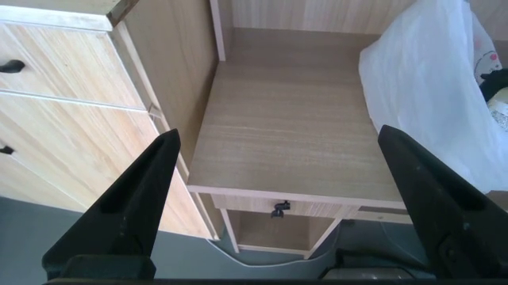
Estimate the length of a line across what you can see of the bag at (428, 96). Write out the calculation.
Real span ≈ 19.5 cm
Endpoints: (364, 96), (483, 96)
Apparent span = 483 - 364 = 119 px
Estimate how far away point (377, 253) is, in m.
1.056
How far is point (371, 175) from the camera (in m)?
0.454
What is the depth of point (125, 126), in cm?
43.8
